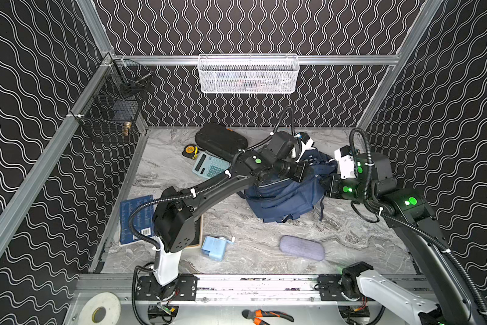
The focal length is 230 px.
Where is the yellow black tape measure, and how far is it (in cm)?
(191, 151), 109.0 cm
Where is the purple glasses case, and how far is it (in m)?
(309, 249), 0.810 m
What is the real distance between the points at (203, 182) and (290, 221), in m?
0.520
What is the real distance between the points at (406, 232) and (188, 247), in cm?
67.1
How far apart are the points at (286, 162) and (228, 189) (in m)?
0.216
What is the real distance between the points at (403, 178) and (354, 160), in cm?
57.4
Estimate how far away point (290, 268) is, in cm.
80.0
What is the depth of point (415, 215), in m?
0.437
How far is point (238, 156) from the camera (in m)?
0.592
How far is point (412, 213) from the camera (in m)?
0.439
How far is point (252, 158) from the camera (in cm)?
58.8
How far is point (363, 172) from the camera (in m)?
0.523
